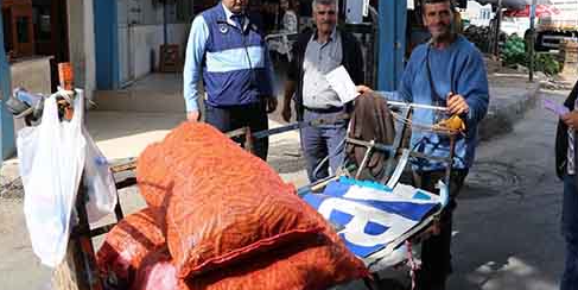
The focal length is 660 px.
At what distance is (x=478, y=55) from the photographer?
3609 mm

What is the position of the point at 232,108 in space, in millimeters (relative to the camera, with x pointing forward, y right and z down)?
(4476, -384, -244)

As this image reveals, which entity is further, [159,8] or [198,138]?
[159,8]

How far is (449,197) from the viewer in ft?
11.5

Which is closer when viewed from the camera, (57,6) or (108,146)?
(108,146)

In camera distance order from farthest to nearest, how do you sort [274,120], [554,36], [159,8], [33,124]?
1. [554,36]
2. [159,8]
3. [274,120]
4. [33,124]

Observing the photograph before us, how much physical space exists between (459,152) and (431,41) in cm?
66

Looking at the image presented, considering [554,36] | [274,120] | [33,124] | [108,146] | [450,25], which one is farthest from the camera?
[554,36]

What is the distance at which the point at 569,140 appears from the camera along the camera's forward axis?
11.1ft

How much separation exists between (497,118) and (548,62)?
28.5 feet

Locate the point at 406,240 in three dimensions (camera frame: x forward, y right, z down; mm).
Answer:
(3145, 564, 459)

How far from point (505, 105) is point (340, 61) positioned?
6.00 metres

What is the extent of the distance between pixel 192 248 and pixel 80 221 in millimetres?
392

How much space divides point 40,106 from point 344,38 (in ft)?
8.71

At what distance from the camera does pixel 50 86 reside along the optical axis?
7212 millimetres

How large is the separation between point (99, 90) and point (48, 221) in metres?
6.97

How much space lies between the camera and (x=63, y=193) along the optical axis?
6.82 feet

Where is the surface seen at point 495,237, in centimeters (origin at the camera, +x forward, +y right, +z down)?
(495, 157, 70)

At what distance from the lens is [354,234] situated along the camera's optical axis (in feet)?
10.6

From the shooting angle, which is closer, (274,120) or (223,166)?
(223,166)

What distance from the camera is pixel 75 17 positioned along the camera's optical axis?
27.1 feet

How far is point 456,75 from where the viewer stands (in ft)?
11.8

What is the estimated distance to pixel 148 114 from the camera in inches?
333
